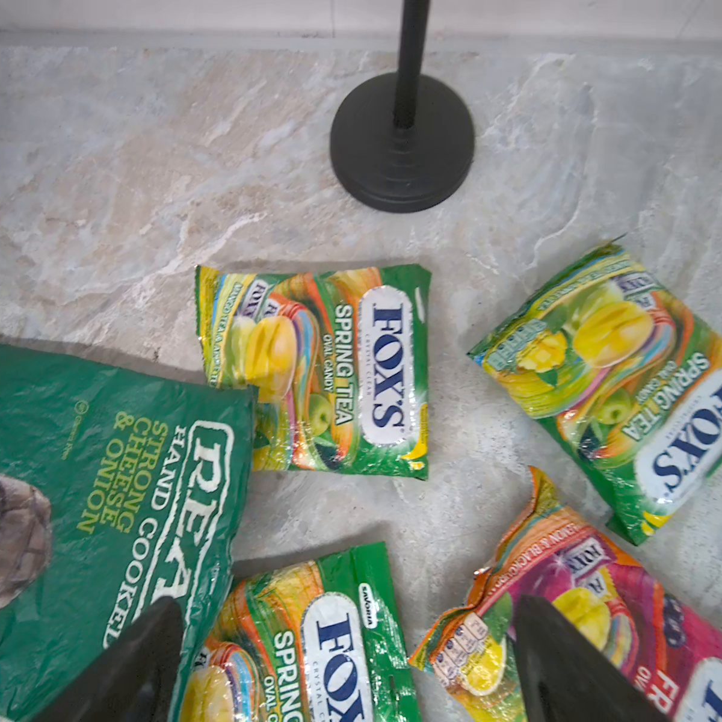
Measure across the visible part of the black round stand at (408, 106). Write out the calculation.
Physical size ≈ 10.4 cm
Endpoints: (330, 135), (453, 90)
Apparent size = √((453 - 330)² + (135 - 90)²) = 131 px
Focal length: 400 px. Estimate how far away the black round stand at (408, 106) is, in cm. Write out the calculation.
Depth = focal length · physical size / apparent size = 400 · 10.4 / 131 = 31.8 cm
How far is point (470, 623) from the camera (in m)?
0.217
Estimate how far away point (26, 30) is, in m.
0.365
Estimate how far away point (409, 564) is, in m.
0.258
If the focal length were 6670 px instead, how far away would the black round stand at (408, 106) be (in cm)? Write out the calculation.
Depth = focal length · physical size / apparent size = 6670 · 10.4 / 131 = 529.5 cm
